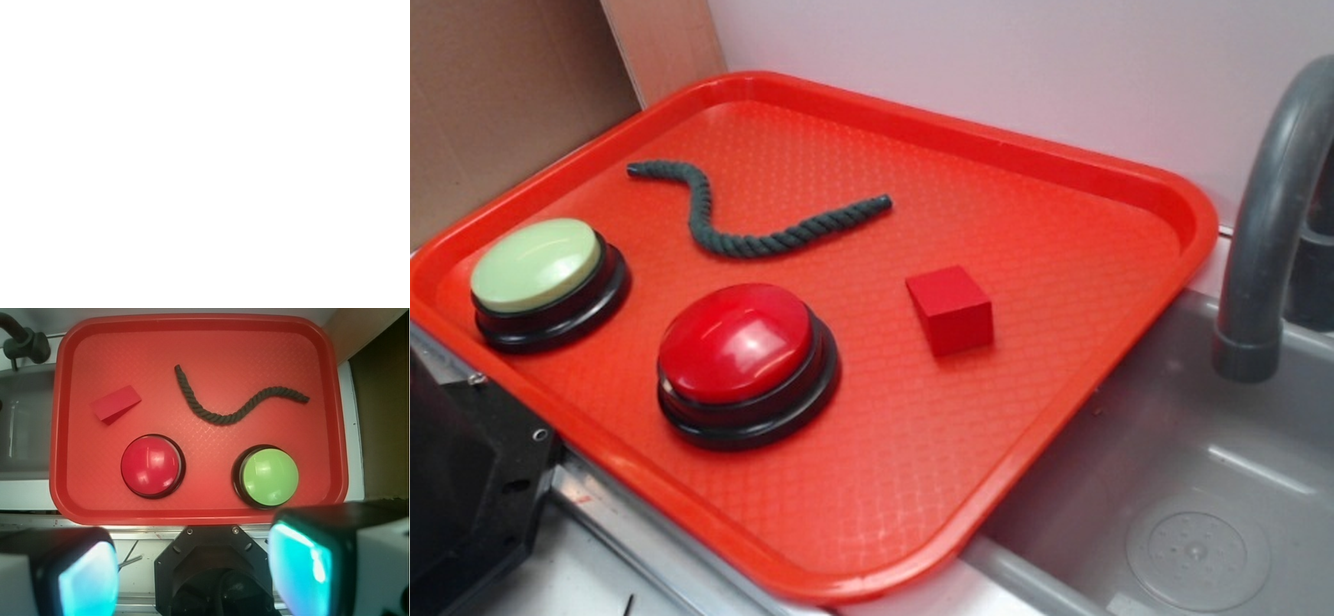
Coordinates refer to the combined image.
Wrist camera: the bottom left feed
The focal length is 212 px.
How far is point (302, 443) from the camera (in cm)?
30.1
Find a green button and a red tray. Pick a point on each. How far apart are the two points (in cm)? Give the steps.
Green button: at (269, 476), depth ≈ 26.5 cm
Red tray: at (192, 346), depth ≈ 31.1 cm
Difference across the image ≈ 21.4 cm
Depth difference = 31.1 − 26.5 = 4.6 cm
Distance = √(difference across the image² + depth difference²) = √(21.4² + 4.6²) = 21.9 cm
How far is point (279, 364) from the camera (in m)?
0.31
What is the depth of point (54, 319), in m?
0.29
